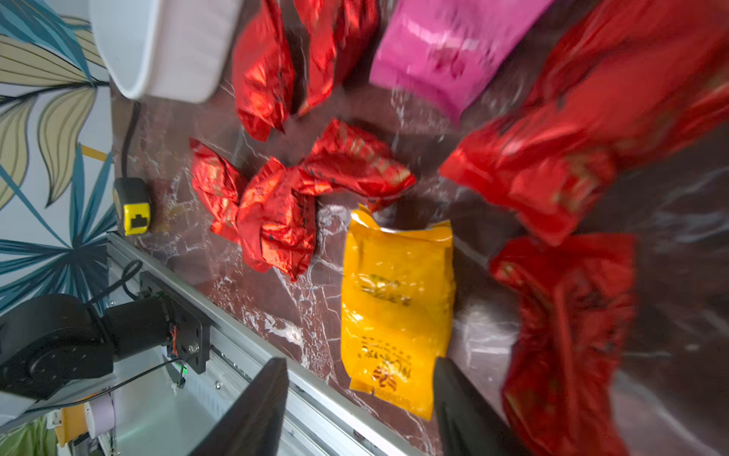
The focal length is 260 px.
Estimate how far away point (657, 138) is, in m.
0.080
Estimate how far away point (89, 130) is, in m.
0.483
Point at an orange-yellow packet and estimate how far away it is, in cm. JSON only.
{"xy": [396, 308], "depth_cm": 12.1}
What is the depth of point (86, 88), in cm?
47.1
